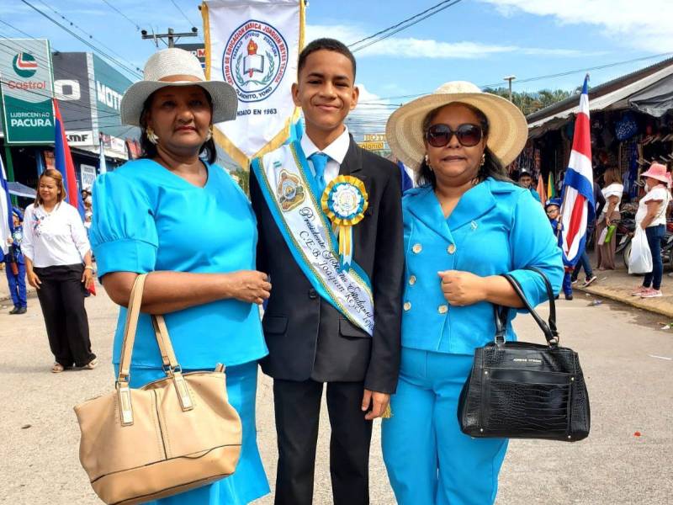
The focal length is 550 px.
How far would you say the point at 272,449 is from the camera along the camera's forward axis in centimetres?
336

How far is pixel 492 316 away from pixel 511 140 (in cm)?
76

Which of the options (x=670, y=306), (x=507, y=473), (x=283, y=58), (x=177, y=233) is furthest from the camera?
(x=670, y=306)

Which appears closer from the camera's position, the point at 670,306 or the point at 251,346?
the point at 251,346

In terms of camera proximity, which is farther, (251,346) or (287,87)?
(287,87)

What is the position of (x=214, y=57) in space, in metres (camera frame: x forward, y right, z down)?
(4.58, -1.02, -1.63)

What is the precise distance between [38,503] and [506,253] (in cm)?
260

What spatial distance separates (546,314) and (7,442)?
6054 mm

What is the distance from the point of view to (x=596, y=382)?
439 cm

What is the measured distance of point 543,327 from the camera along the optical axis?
1.79m

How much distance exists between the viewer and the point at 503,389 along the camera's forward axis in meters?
1.75

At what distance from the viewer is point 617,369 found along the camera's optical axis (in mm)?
4695

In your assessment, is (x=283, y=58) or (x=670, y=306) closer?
(x=283, y=58)

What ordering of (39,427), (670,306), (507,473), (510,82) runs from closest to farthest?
(507,473)
(39,427)
(670,306)
(510,82)

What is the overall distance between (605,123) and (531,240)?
11382 mm

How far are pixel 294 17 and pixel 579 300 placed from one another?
5.88 m

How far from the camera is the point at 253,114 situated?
4.60 meters

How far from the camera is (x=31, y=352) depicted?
5.93m

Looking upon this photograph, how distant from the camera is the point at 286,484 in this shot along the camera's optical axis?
6.60 ft

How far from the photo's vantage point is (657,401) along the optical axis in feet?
12.9

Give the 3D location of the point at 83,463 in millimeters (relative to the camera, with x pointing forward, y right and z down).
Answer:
(1551, -717, 598)

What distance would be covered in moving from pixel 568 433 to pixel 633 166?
11364mm

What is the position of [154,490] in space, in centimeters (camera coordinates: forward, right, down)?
(153, -51, 66)
